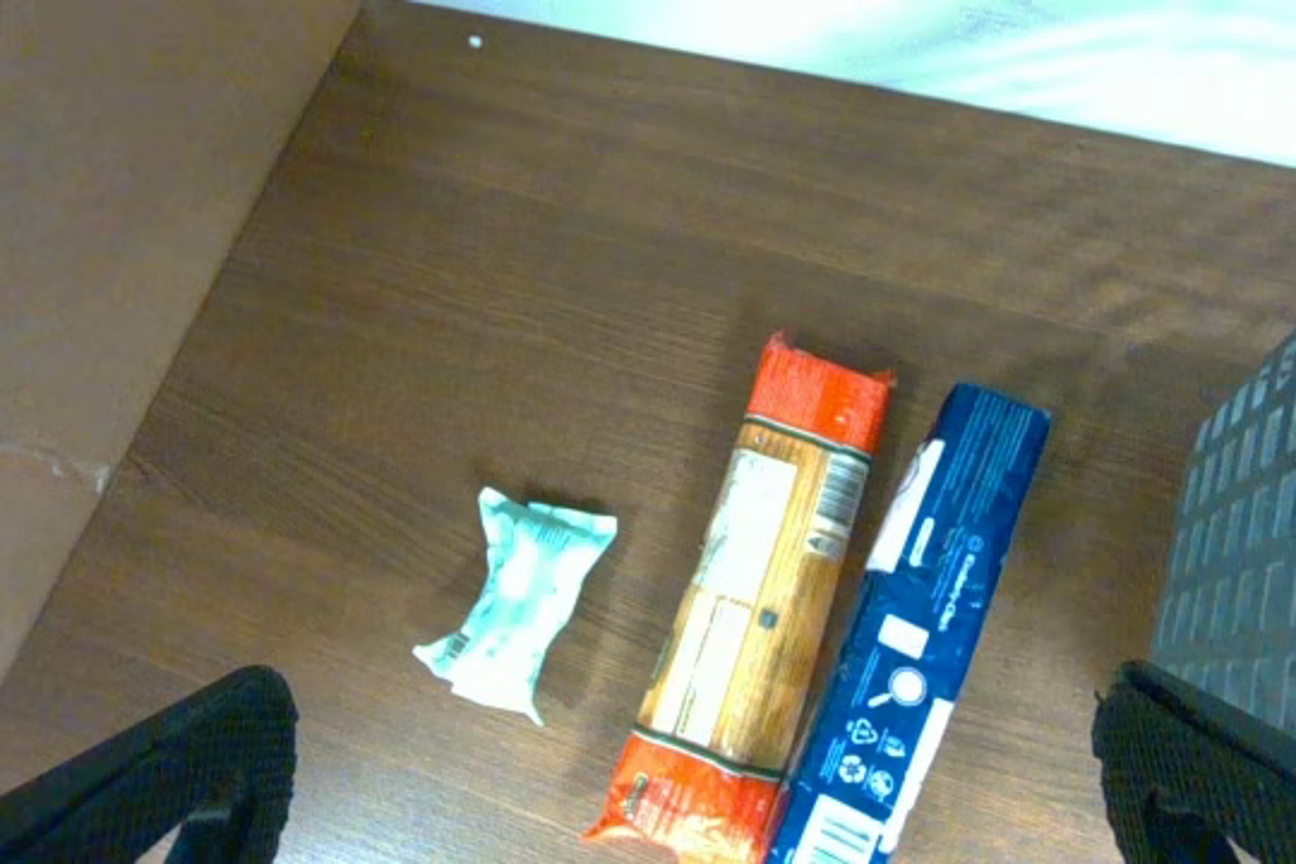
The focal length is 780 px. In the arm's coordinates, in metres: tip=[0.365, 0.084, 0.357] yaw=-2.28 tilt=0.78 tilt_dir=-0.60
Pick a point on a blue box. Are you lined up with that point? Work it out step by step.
Blue box: at (946, 531)
Where the gripper would land if lowered vertically: (787, 692)
Offset right in the picture ≈ 0.081 m
Offset up in the picture ≈ 0.077 m
Picture right, in the arm's axes = (cos(yaw), sin(yaw)) = (cos(-2.28), sin(-2.28)) = (-0.651, -0.759)
Picture up, in the arm's axes = (-sin(yaw), cos(yaw)) = (0.759, -0.651)
Move = offset right * picture right + offset up * picture up = 0.081 * (-0.651, -0.759) + 0.077 * (0.759, -0.651) = (0.006, -0.112) m
New position = tip + move = (0.365, 0.084) + (0.006, -0.112) = (0.371, -0.028) m
Distance to move = sqrt(0.006^2 + (-0.112)^2) = 0.112 m
Lined up (within 0.02 m)? 0.112 >= 0.02, so no
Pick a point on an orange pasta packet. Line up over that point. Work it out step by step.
Orange pasta packet: at (711, 740)
Where the gripper would land if lowered vertically: (787, 692)
Offset right in the picture ≈ -0.040 m
Offset up in the picture ≈ -0.024 m
Picture right, in the arm's axes = (cos(yaw), sin(yaw)) = (cos(-2.28), sin(-2.28)) = (-0.651, -0.759)
Picture up, in the arm's axes = (-sin(yaw), cos(yaw)) = (0.759, -0.651)
Move = offset right * picture right + offset up * picture up = -0.040 * (-0.651, -0.759) + (-0.024) * (0.759, -0.651) = (0.008, 0.046) m
New position = tip + move = (0.365, 0.084) + (0.008, 0.046) = (0.373, 0.130) m
Distance to move = sqrt(0.008^2 + 0.046^2) = 0.047 m
Lined up to begin with (within 0.02 m)? 0.047 >= 0.02, so no
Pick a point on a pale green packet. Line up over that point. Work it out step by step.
Pale green packet: at (546, 541)
Where the gripper would land if lowered vertically: (787, 692)
Offset right in the picture ≈ -0.138 m
Offset up in the picture ≈ 0.082 m
Picture right, in the arm's axes = (cos(yaw), sin(yaw)) = (cos(-2.28), sin(-2.28)) = (-0.651, -0.759)
Picture up, in the arm's axes = (-sin(yaw), cos(yaw)) = (0.759, -0.651)
Move = offset right * picture right + offset up * picture up = -0.138 * (-0.651, -0.759) + 0.082 * (0.759, -0.651) = (0.152, 0.051) m
New position = tip + move = (0.365, 0.084) + (0.152, 0.051) = (0.517, 0.135) m
Distance to move = sqrt(0.152^2 + 0.051^2) = 0.160 m
Lined up to begin with (within 0.02 m)? 0.160 >= 0.02, so no
